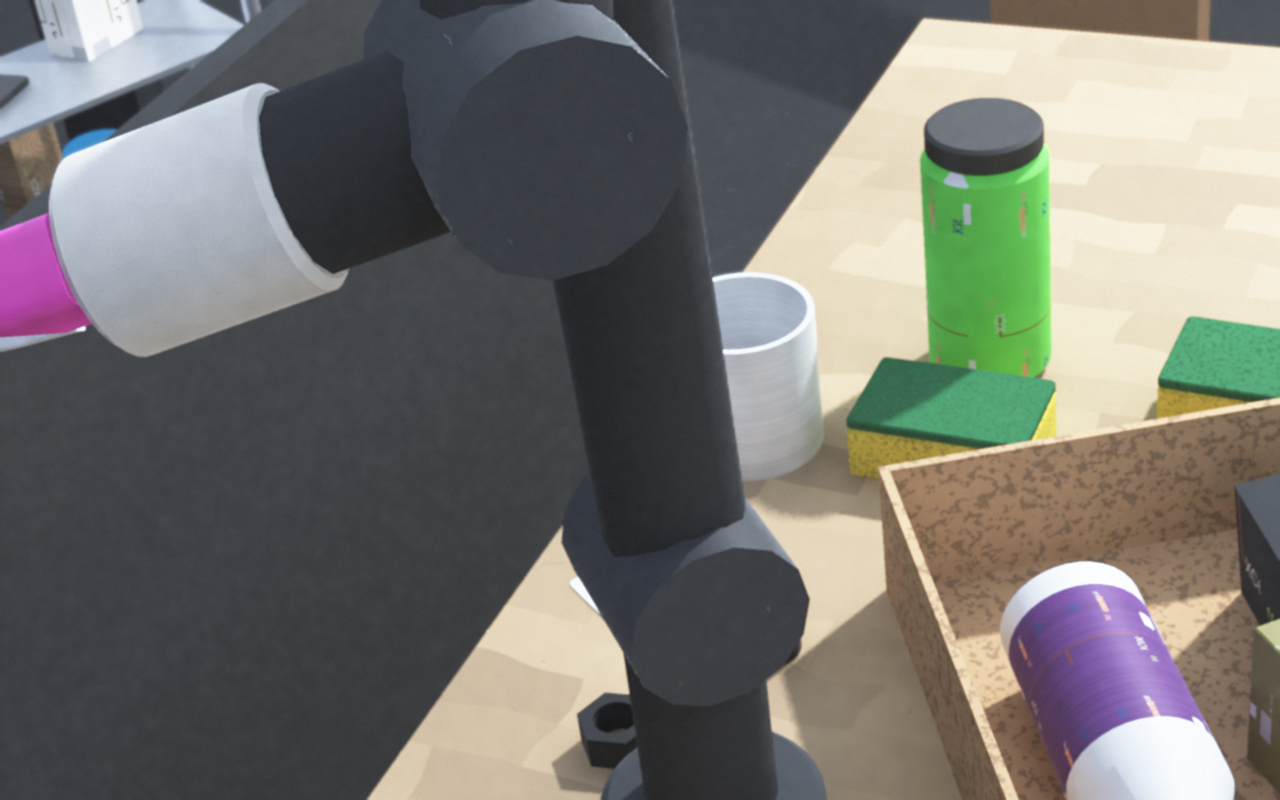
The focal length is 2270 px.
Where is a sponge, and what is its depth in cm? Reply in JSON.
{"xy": [943, 413], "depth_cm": 117.1}
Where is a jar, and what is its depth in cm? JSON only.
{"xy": [987, 236], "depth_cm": 118.5}
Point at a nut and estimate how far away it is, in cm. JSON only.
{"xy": [603, 722], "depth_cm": 105.0}
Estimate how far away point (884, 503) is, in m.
1.075
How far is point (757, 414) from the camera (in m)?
1.179
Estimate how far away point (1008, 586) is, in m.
1.105
